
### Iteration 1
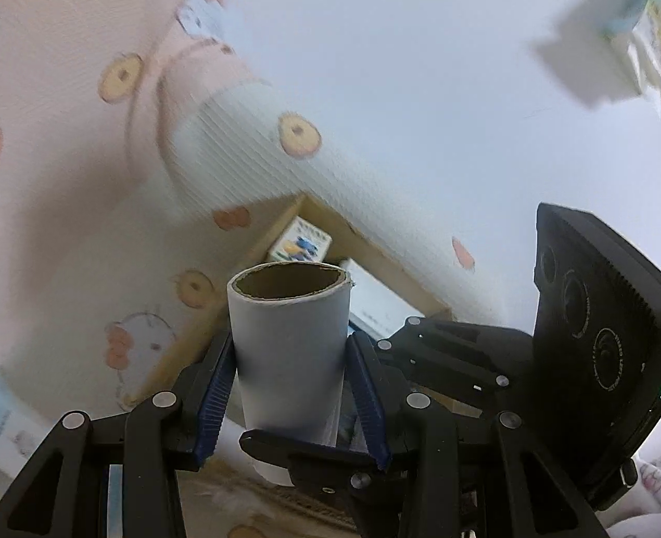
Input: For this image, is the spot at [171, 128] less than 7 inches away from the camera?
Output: no

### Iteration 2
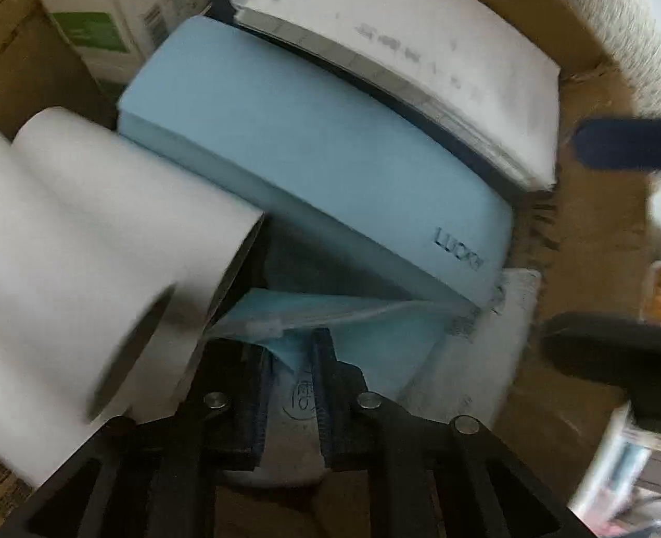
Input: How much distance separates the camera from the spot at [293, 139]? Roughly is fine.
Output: That's 4 inches.

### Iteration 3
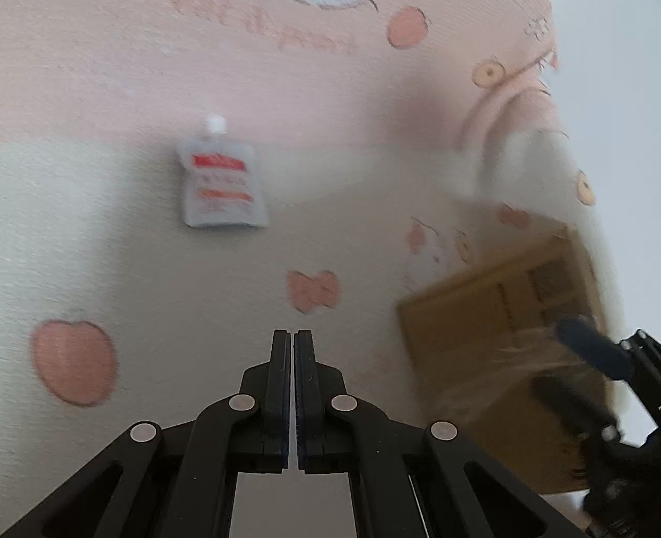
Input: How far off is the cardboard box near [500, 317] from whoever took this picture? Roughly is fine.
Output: It's 10 inches away.
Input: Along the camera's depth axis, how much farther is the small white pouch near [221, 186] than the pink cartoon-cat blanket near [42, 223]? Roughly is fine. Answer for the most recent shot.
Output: Around 3 inches, I think.
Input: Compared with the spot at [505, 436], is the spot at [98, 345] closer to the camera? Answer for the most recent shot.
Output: yes
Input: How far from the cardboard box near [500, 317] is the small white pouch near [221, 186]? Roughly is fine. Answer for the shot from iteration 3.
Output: Estimated: 10 inches.
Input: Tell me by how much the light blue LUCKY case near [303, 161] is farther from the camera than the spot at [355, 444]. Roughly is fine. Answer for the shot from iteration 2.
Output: The gap is 1 inch.
